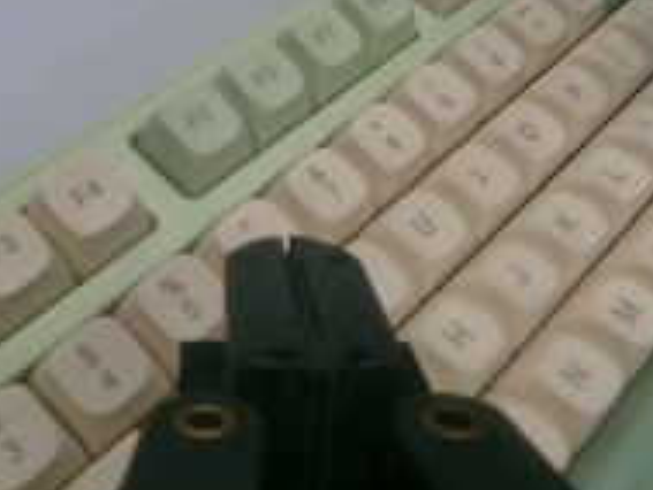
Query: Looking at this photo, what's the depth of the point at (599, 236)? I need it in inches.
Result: 6.3 inches
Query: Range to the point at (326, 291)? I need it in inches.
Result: 3.5 inches
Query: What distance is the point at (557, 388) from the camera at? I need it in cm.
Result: 13.9 centimetres
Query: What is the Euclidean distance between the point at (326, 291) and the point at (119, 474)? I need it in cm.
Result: 5.2 centimetres
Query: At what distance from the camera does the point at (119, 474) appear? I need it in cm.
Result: 11.4 centimetres
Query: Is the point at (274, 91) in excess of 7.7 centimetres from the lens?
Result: Yes
